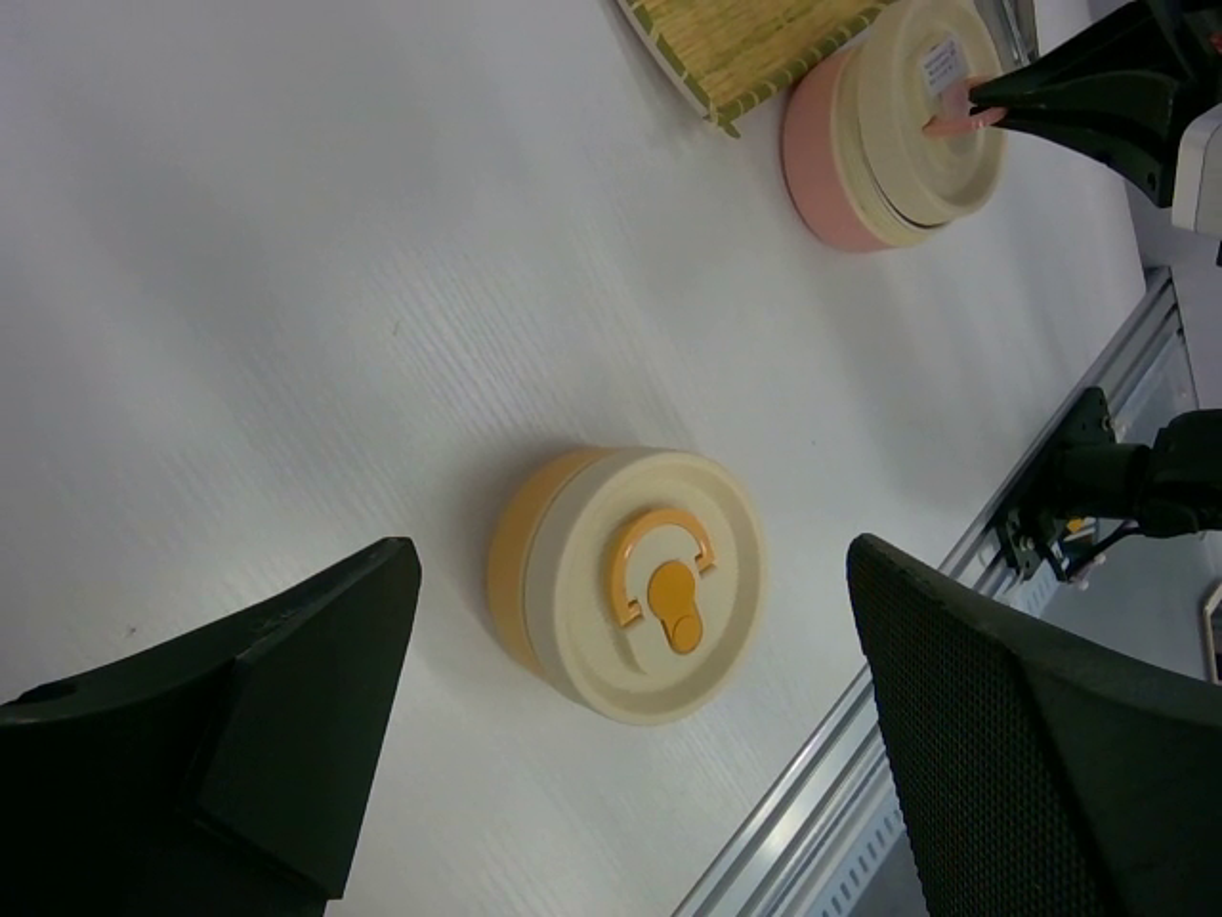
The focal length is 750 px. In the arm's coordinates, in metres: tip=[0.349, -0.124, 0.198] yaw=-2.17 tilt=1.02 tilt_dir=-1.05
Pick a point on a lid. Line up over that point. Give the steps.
Lid: pixel (646, 554)
Going straight down, the gripper lands at: (371, 508)
Error right in the image: about 0.094 m
Error up in the image: about -0.019 m
Image right, in the arm's axes = (cos(yaw), sin(yaw)) = (cos(-2.17), sin(-2.17)) = (-0.564, -0.826)
Image up, in the arm's axes = (-sin(yaw), cos(yaw)) = (0.826, -0.564)
Move = error right * image right + error up * image up = 0.094 * (-0.564, -0.826) + (-0.019) * (0.826, -0.564) = (-0.069, -0.067) m
Target = tip + move = (0.349, -0.124) + (-0.069, -0.067) = (0.280, -0.191) m
Distance to move = sqrt((-0.069)^2 + (-0.067)^2) = 0.096 m
Lined up to begin with (within 0.02 m)? 0.096 >= 0.02, so no
